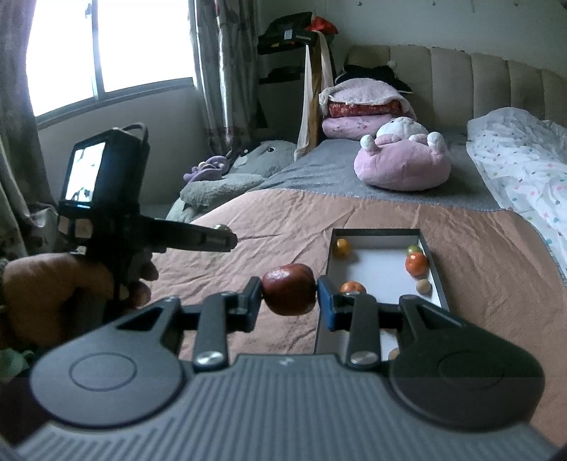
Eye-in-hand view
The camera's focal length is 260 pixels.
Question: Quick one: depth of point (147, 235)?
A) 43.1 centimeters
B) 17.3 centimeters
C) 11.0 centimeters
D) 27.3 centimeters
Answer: B) 17.3 centimeters

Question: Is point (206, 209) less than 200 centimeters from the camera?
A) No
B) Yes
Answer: B) Yes

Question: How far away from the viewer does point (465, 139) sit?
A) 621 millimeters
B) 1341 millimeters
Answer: B) 1341 millimeters

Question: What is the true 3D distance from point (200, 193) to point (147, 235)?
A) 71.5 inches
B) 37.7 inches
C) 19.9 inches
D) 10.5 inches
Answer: B) 37.7 inches

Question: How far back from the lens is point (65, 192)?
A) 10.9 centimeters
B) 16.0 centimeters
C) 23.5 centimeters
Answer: B) 16.0 centimeters

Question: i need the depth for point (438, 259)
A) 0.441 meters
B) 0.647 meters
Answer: A) 0.441 meters

